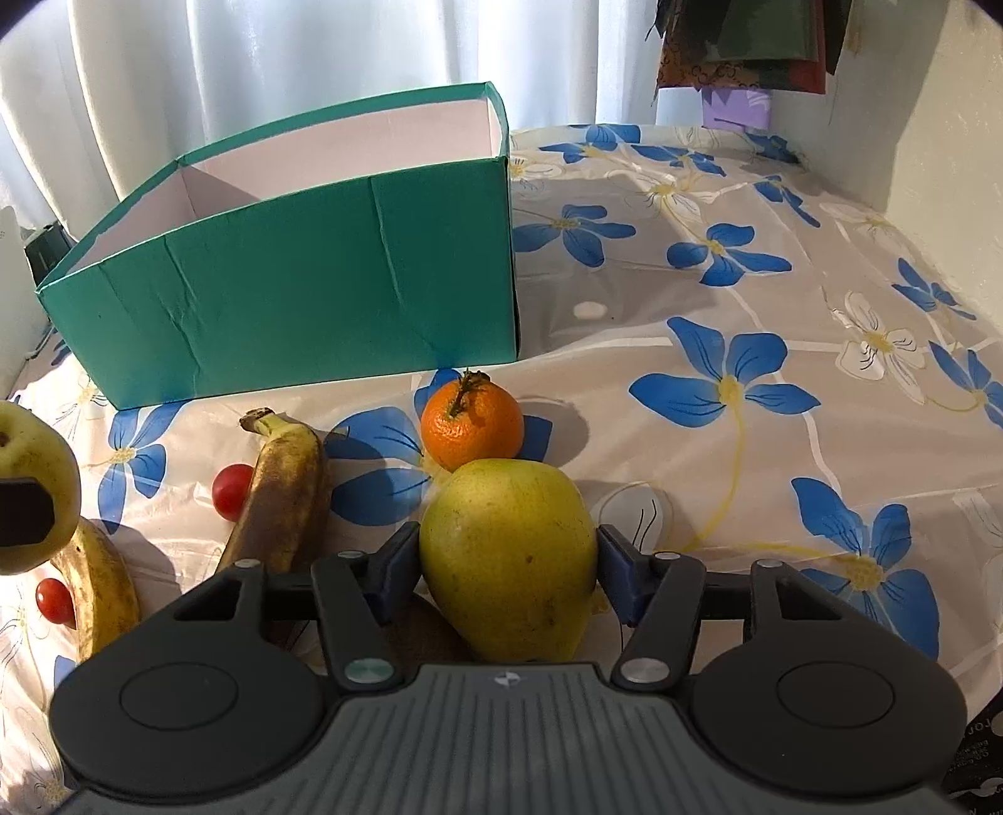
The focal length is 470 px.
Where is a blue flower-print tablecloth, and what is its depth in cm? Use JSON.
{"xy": [721, 377], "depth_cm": 22.9}
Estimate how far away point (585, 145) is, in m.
0.450
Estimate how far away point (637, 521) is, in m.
0.182
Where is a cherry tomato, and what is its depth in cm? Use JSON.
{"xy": [231, 491], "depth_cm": 17.9}
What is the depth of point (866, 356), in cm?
23.6
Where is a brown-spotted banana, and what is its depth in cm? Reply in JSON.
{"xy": [279, 496], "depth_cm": 16.4}
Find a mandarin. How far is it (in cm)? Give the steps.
Position in the image: (472, 425)
Edges: (421, 430), (520, 408)
Apparent size = sqrt((520 - 421)^2 + (430 - 408)^2) = 101 px
True size ≈ 4.1 cm
Depth = focal length * true size / apparent size = 470 * 4.1 / 101 = 19.1 cm
